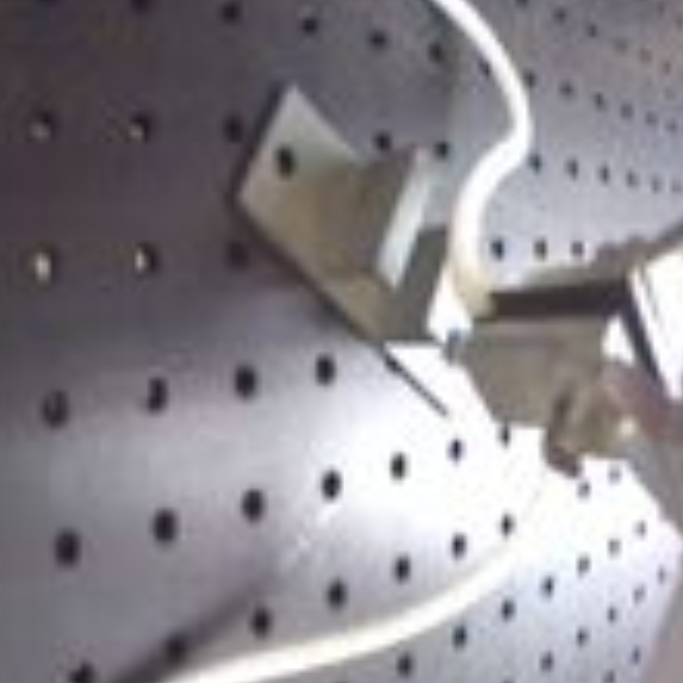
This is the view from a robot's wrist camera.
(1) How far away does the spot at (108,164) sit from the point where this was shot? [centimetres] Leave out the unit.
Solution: 14.7
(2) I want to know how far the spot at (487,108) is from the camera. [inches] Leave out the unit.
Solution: 8.5
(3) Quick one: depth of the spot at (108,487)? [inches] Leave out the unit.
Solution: 5.8
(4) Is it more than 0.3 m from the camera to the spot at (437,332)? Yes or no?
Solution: No
